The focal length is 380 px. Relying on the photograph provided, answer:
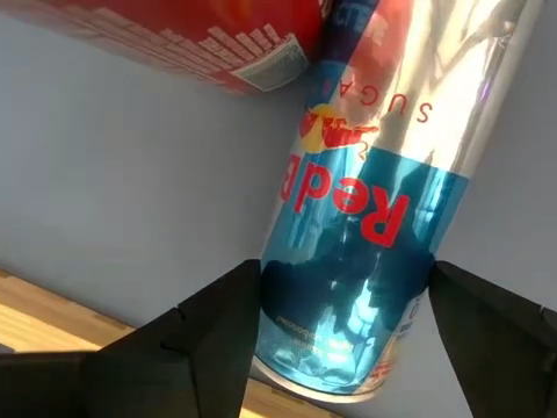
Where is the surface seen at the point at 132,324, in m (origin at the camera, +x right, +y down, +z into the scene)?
(-0.068, 0.054, 0.182)

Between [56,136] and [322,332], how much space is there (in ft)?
0.473

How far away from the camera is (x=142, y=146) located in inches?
6.48

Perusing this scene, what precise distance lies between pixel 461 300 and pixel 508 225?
0.274 ft

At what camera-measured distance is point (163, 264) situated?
175 millimetres

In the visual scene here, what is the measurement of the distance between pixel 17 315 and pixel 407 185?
0.152m

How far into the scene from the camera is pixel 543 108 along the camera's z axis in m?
0.136

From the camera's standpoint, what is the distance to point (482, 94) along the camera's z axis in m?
0.084

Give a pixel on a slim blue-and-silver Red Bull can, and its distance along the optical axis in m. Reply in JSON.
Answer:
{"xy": [361, 221], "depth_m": 0.090}

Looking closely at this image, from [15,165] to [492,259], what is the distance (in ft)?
0.693

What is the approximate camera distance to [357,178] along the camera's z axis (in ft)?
0.290

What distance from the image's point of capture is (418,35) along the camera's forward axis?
8.1 centimetres

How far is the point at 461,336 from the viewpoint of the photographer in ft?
0.274

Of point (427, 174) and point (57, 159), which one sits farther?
point (57, 159)

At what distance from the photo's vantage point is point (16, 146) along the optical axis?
17.4cm

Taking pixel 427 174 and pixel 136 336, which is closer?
pixel 136 336

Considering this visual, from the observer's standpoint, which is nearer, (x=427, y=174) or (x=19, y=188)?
(x=427, y=174)

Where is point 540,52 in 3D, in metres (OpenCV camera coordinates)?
(0.098, -0.059, 0.132)
